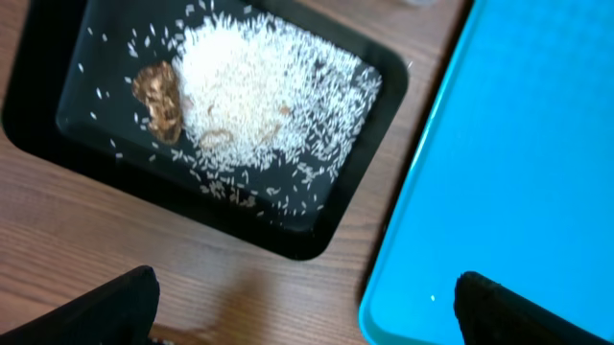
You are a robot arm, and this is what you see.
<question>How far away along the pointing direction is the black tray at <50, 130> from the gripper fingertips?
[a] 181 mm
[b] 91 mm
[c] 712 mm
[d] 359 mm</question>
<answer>[a]</answer>
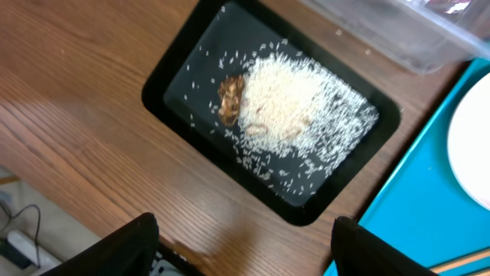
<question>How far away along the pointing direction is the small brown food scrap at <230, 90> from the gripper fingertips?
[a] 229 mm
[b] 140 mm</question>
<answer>[a]</answer>
